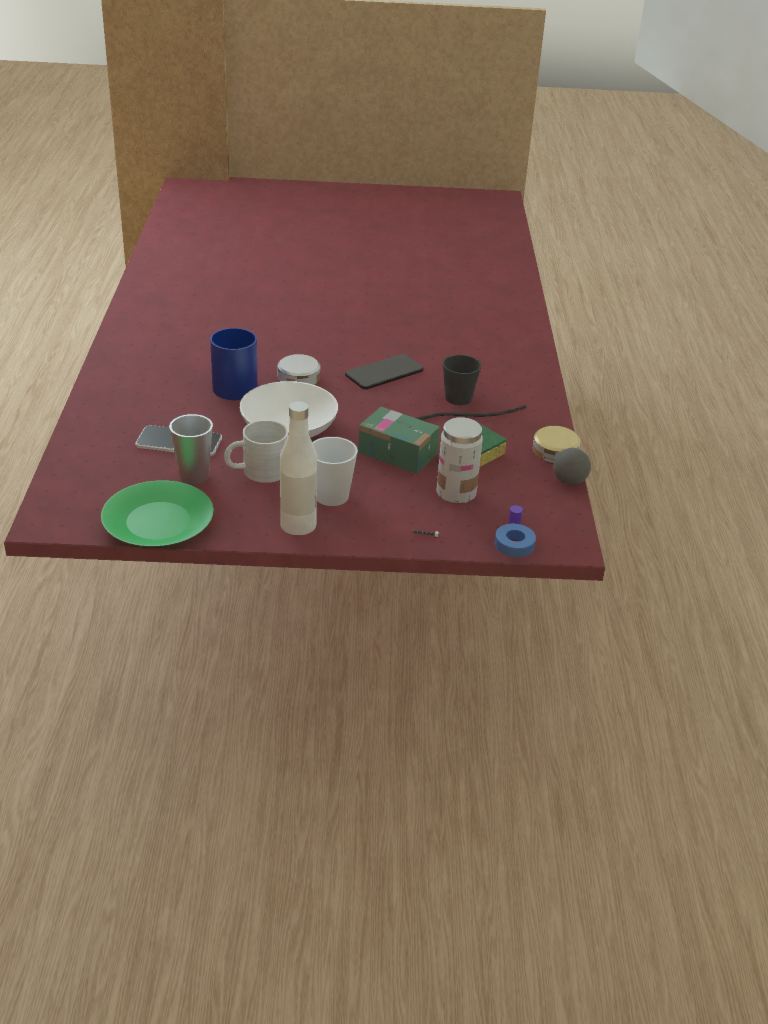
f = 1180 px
- Between the can at 553,442 and the bowl at 279,399, how far is it? I need it in centimeters. Just the number.
= 53
- what is distance of the bottle at 298,475 to the camera
I need it in centimeters. Just the number.
= 188
- Report the depth value at the can at 553,442. I need it in centimeters. Just the number.
= 215
- Work out how far pixel 440,461 is from the camera's viewpoint. I need it in centimeters. Just the number.
= 202
- At what distance from the camera does the mug at 260,450 appear? I need it in centimeters. Just the number.
= 203
